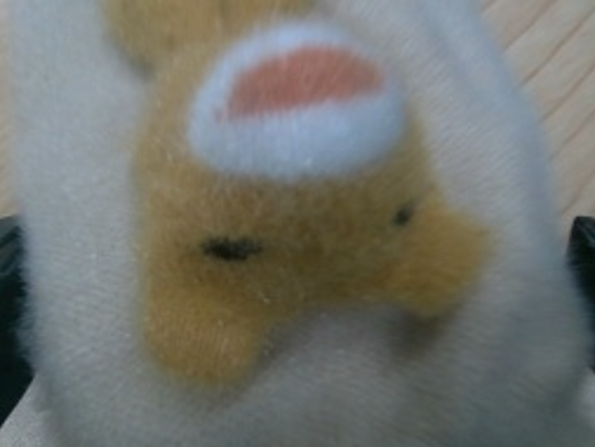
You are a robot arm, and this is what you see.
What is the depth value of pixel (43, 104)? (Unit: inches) The depth is 3.9 in.
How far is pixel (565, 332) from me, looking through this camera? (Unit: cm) 8.8 cm, roughly.
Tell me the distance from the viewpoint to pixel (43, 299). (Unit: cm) Pixel (43, 299) sits about 8.0 cm away.
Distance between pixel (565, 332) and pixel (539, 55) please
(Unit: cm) 6.7 cm
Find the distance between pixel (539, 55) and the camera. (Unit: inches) I'd estimate 4.8 in.
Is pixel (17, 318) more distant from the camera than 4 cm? Yep.
